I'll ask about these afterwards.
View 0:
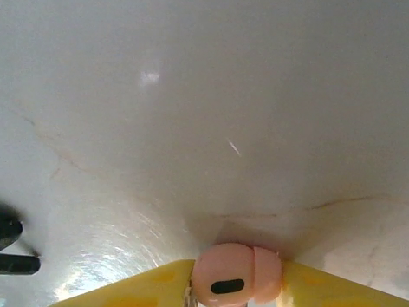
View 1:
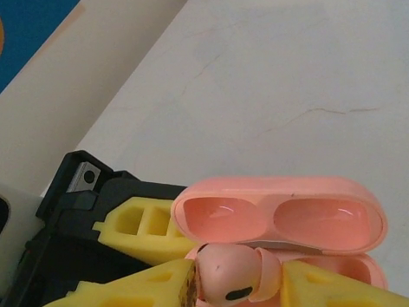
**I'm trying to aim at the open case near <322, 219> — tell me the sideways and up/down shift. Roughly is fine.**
Jog 23 millimeters to the right and 15 millimeters up.

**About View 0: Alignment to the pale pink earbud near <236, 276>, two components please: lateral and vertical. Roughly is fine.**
Just 1 millimeter to the left and 13 millimeters up.

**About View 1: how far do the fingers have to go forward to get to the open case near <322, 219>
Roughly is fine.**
6 millimeters more.

